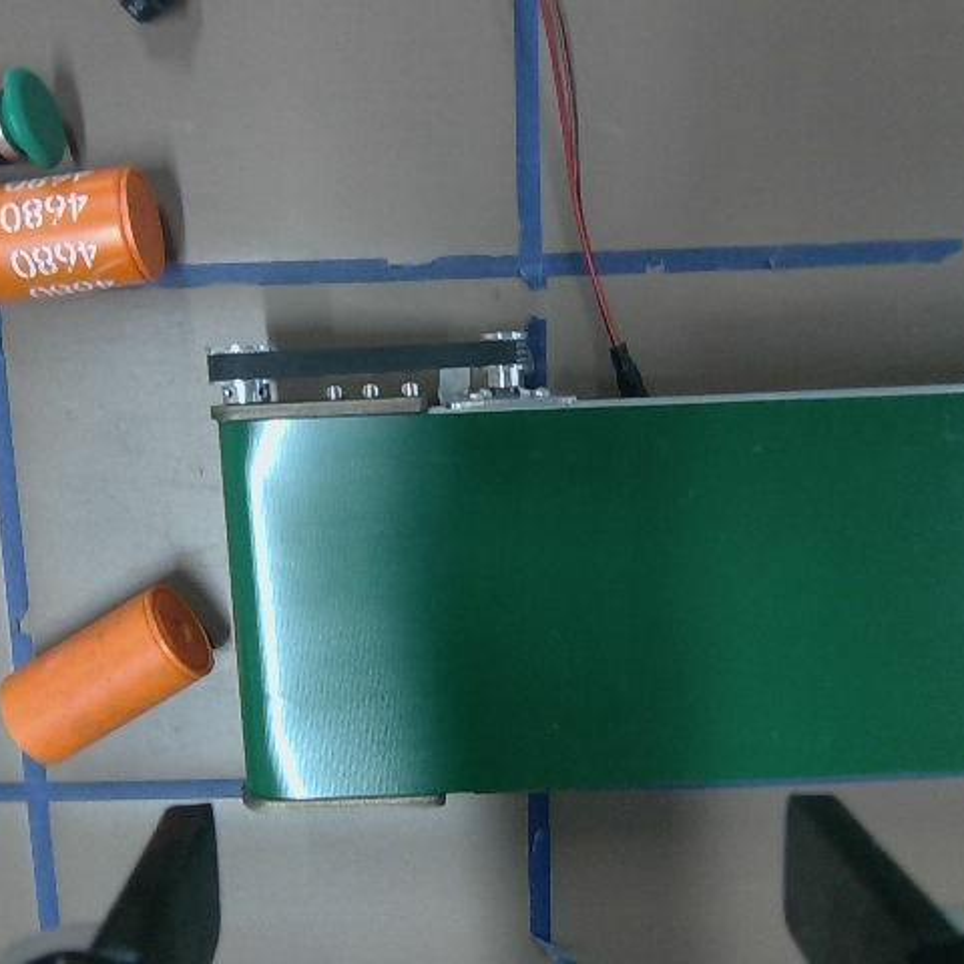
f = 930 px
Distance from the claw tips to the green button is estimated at 332 mm.
